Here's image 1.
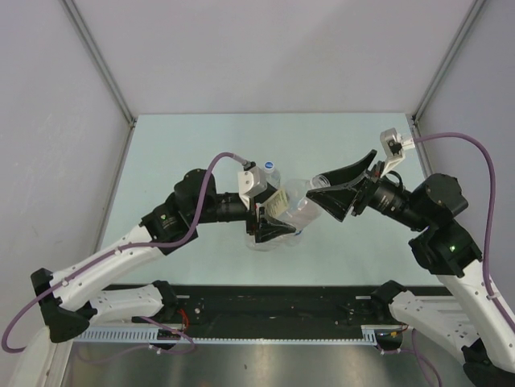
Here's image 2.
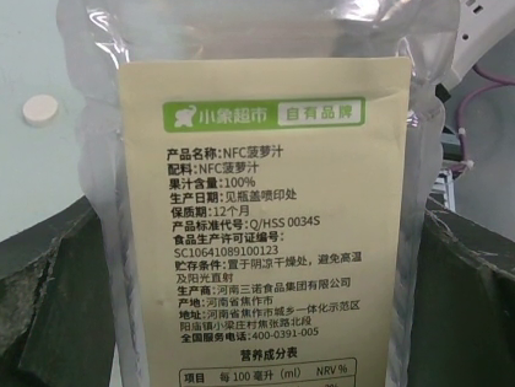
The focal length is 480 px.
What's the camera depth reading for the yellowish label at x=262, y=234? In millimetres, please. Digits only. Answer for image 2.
94
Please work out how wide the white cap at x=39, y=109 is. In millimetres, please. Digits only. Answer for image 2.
40
